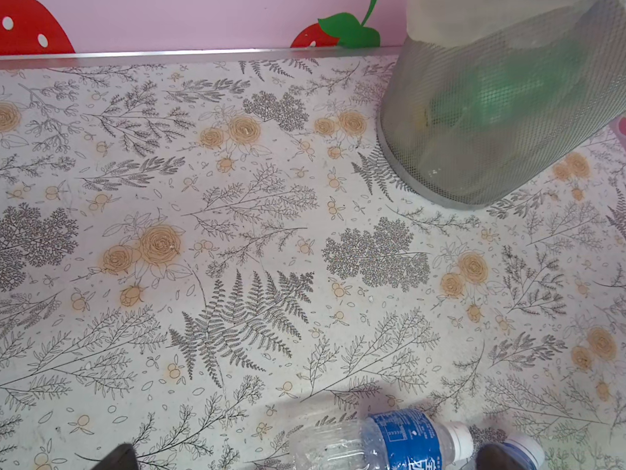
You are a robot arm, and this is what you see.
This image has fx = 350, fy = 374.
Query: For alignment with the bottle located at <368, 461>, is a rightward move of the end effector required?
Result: Yes
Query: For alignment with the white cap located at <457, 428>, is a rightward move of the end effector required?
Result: Yes
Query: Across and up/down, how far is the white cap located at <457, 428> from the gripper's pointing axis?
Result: 128mm right; 175mm down.
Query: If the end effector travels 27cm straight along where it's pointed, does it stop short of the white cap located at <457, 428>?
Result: No
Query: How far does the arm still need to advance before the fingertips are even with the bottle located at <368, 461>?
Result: Approximately 112mm.
